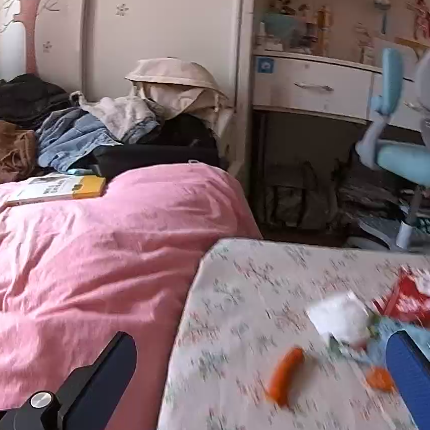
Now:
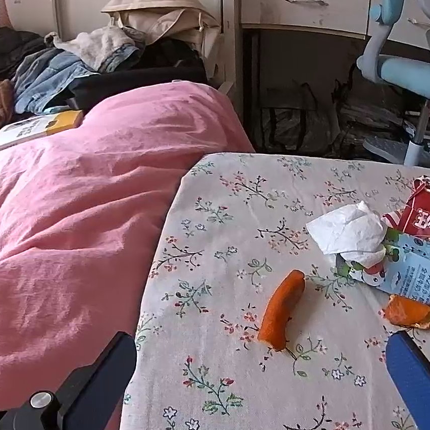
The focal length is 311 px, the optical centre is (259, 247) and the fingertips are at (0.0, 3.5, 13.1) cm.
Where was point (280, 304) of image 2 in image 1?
[283, 372]
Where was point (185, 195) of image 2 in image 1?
[204, 276]
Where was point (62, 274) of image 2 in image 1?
[102, 335]
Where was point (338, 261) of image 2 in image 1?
[330, 340]
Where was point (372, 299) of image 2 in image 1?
[357, 370]
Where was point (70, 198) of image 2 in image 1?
[107, 269]
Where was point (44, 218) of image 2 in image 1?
[84, 284]
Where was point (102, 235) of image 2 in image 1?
[135, 305]
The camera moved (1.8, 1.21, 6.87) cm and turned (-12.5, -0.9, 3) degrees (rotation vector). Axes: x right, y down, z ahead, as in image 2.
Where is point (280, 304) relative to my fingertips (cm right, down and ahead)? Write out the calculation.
Match in image 1: (283, 372)
Lens distortion: too large to triangulate
Estimated depth ~ 23.6 cm
Right of the camera = (x - centre x) * depth / focal length = (280 - 259) * 23.6 / 311 = 1.6 cm
Down from the camera = (y - centre y) * depth / focal length = (304 - 247) * 23.6 / 311 = 4.3 cm
Offset = (right, down, depth) - fingertips = (1.6, 4.3, 23.6) - (0.0, 3.5, 13.1) = (1.6, 0.8, 10.5) cm
Would closing now pinch that exact spot? no
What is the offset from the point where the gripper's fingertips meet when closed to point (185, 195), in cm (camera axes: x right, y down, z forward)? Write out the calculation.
Match in image 1: (204, 276)
Lens distortion: too large to triangulate
Estimated depth ~ 34.9 cm
Right of the camera ~ -8.5 cm
Down from the camera ~ -6.1 cm
Offset = (right, down, depth) - fingertips = (-8.5, -6.1, 34.9) - (0.0, 3.5, 13.1) = (-8.5, -9.6, 21.8) cm
Would closing now pinch that exact spot? no
